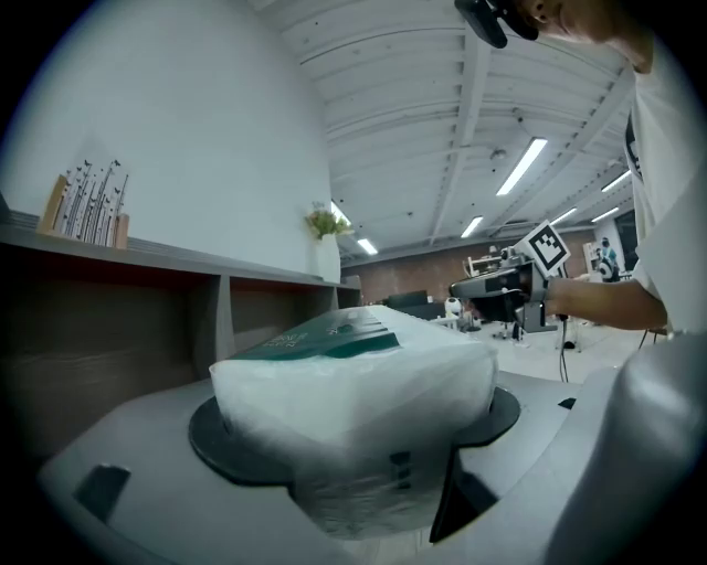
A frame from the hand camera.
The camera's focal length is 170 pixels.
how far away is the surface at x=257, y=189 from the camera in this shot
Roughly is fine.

roughly 0.4m

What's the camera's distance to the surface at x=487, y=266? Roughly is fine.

roughly 4.2m

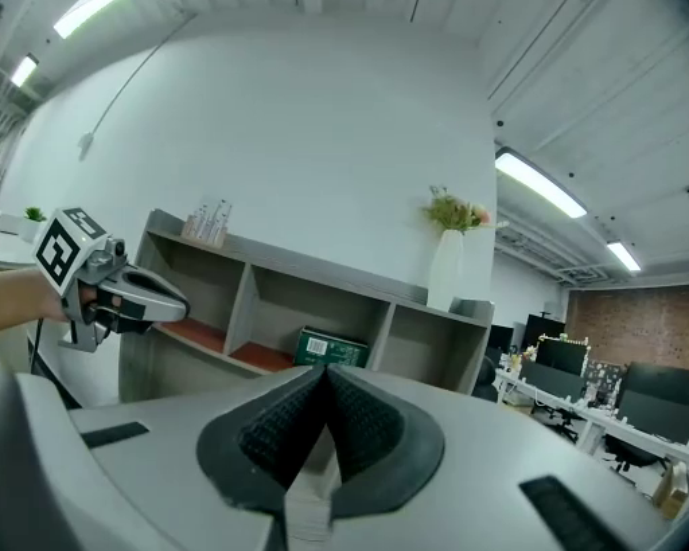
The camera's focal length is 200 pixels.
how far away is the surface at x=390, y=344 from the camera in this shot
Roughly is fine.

roughly 0.6m

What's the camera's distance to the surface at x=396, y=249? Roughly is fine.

roughly 0.6m

